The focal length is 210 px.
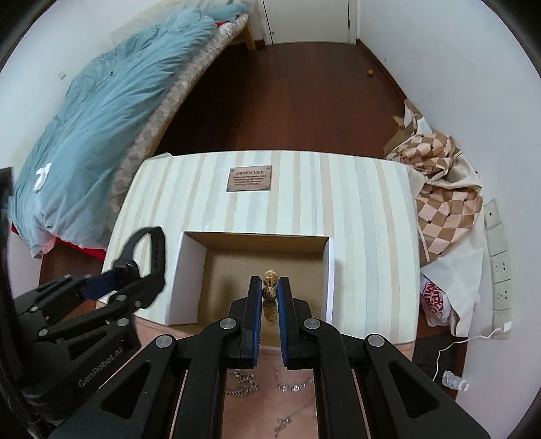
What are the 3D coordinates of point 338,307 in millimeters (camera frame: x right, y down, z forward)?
(90, 101, 247)

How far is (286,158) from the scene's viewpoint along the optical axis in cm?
34.3

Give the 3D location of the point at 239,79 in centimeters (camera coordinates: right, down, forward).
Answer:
(-21.8, -113.0, 125.9)

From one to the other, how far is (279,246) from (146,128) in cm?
54.5

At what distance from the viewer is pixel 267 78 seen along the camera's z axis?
1.206 metres

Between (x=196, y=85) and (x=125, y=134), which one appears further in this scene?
(x=196, y=85)

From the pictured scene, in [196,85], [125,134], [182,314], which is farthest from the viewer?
[196,85]

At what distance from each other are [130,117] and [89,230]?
309 millimetres

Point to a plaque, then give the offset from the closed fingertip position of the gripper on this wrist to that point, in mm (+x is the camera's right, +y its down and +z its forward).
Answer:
(249,179), offset (-33, -120, 211)

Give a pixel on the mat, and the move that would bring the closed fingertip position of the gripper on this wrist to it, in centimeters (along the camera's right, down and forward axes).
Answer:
(298, 405), offset (3.8, 20.1, 7.5)

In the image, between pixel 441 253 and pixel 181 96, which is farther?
pixel 181 96

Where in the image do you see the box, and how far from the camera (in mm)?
(257, 270), 282 mm

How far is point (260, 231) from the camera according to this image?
0.995 ft

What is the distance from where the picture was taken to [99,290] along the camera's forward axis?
122 millimetres

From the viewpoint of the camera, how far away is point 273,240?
9.32 inches

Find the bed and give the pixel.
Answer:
[101,118]

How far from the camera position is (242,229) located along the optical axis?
0.309 metres

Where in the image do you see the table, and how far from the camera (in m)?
[365,209], 0.288 m

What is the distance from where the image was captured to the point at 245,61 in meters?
1.389

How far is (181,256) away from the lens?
23.9 cm

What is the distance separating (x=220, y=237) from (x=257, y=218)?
8.1cm

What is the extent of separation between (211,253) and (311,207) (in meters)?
0.162
